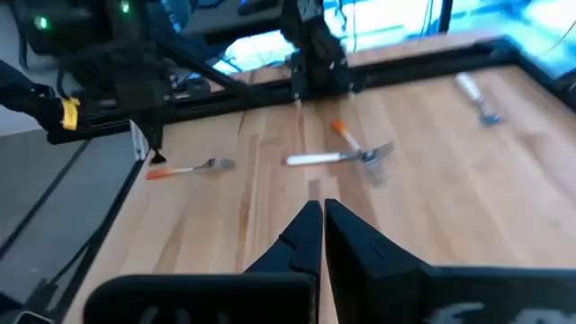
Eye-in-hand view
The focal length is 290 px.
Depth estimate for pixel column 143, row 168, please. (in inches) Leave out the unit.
21.5

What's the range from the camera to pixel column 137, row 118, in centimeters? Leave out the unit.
41.3

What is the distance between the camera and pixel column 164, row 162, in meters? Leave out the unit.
0.546

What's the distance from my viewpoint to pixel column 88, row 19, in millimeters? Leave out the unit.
334

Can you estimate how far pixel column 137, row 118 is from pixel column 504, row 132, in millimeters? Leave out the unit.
542

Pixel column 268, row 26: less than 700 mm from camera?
Nope

